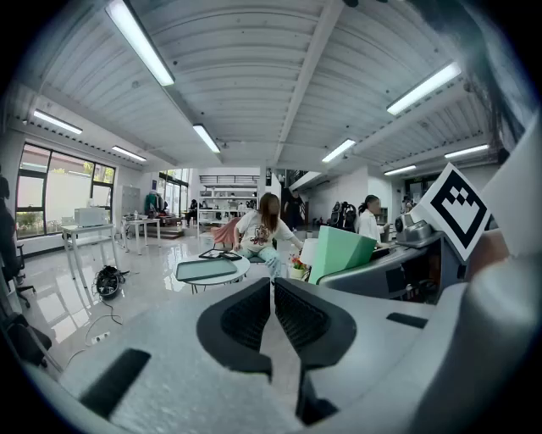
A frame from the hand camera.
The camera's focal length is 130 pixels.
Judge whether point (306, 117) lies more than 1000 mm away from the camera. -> yes
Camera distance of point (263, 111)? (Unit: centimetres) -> 197.8 cm
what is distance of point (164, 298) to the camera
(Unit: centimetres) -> 110.1 cm
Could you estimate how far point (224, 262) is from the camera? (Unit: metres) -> 0.807 m
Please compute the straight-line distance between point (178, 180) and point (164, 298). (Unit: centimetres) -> 561.8 cm
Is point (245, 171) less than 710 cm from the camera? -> yes
